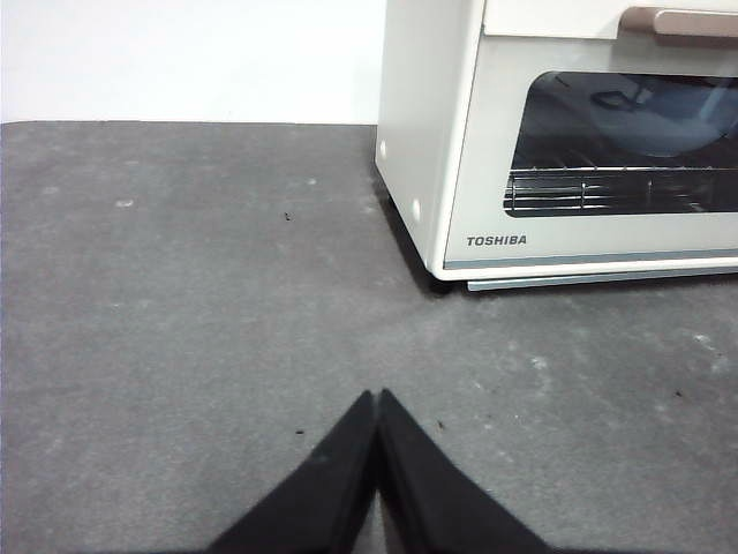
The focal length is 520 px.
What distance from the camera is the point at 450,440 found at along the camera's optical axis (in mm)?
270

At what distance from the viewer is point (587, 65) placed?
11.25 inches

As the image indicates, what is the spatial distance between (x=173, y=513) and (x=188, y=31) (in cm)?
56.6

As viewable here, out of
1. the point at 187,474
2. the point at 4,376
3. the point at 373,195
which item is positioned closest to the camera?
the point at 187,474

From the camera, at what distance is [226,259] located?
1.324ft

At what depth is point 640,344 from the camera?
348mm

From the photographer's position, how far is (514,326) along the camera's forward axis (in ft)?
1.167

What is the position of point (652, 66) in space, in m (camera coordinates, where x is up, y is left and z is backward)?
(0.118, -0.153, -0.293)

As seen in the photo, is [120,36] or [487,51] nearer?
[487,51]

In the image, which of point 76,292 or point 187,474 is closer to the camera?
point 187,474

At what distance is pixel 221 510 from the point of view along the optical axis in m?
0.229

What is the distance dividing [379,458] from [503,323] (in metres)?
0.262

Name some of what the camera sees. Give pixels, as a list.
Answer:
- bowl (663,115)

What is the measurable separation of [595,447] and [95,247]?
373 mm

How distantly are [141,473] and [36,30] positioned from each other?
0.578 m

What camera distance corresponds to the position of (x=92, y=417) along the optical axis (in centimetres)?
26.8

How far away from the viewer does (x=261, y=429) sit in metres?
0.267

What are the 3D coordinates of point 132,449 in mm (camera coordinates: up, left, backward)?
(-83, 118, -253)
